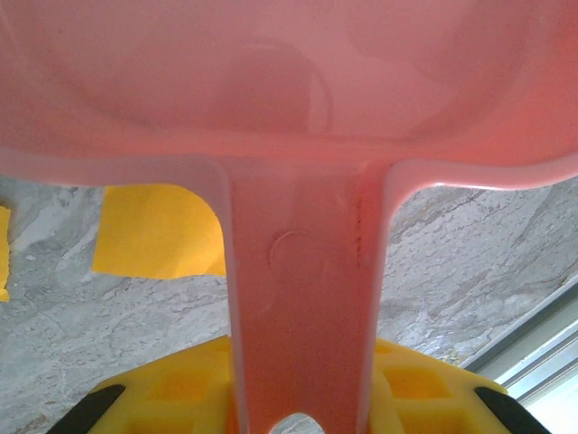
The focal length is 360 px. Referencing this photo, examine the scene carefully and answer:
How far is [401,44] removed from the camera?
9.0 centimetres

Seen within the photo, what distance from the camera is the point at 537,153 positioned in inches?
2.43

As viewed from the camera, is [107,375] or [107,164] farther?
[107,375]

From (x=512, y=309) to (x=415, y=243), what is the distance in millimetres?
86

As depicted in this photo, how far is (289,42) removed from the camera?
0.089 m

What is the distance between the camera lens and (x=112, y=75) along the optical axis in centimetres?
8.6

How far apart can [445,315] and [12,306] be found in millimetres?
196

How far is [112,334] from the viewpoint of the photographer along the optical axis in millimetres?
153

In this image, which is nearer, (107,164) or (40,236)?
(107,164)

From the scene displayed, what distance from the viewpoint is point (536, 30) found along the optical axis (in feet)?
0.277

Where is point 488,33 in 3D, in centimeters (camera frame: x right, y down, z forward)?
(4.9, -4.7, 8.8)

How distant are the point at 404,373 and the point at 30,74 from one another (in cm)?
10.1

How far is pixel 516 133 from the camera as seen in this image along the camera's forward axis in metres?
0.072

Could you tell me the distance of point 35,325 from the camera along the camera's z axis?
0.143m

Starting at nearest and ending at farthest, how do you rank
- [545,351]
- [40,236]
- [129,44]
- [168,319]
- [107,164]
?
[107,164]
[129,44]
[40,236]
[168,319]
[545,351]

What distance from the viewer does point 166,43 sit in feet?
0.281

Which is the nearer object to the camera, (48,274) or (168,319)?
(48,274)

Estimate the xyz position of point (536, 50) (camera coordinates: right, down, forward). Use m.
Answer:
(0.058, -0.040, 0.083)

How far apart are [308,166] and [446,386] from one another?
0.045 m

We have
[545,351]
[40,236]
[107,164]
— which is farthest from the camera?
[545,351]

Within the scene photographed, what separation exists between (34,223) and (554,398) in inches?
13.47

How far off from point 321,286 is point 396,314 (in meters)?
0.137

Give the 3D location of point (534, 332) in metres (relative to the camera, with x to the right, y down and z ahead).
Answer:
(0.155, 0.074, 0.225)
